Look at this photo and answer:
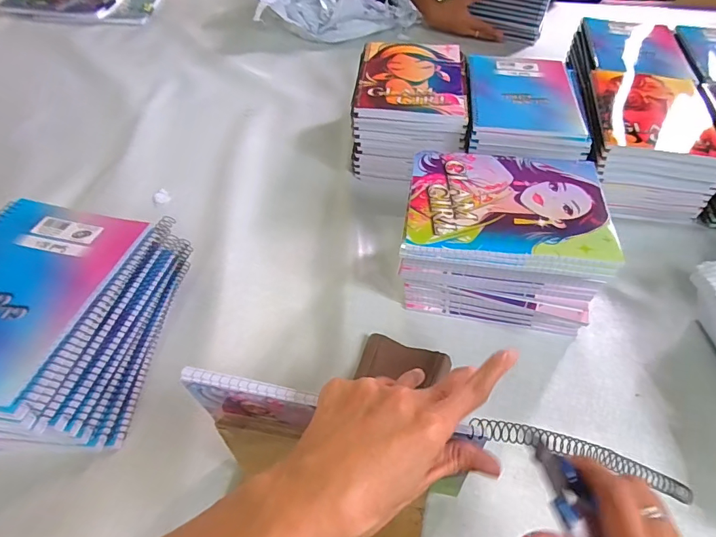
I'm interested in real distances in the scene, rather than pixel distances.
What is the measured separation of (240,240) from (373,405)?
399 mm

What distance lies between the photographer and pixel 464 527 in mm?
358

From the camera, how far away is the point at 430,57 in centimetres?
66.9

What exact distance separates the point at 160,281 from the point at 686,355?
580mm

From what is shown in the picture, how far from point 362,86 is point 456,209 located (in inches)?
11.52

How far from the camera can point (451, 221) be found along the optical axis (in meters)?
0.415

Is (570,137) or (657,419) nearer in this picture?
(657,419)

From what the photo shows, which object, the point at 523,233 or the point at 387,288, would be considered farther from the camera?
the point at 387,288

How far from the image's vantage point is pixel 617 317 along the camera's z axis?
493 millimetres

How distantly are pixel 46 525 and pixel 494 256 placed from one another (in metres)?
0.440

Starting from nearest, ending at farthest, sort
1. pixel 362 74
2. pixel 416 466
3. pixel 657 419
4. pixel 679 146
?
pixel 416 466, pixel 657 419, pixel 679 146, pixel 362 74

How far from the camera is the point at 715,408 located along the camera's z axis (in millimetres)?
416

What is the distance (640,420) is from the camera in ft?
1.364

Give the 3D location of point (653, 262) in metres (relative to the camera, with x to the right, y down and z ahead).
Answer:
(0.380, -0.008, 0.530)

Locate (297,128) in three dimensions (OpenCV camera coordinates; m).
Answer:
(-0.099, -0.234, 0.749)

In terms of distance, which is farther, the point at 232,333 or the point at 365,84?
the point at 365,84

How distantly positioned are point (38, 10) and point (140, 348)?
37.10 inches

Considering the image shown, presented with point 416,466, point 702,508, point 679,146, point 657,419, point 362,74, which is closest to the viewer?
point 416,466

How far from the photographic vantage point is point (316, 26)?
0.929 meters

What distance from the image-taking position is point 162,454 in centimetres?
41.3

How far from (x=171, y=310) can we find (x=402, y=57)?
1.593 feet

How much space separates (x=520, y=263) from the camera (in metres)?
0.390

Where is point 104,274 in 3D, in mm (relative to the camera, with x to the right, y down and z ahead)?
(-231, 5, 432)
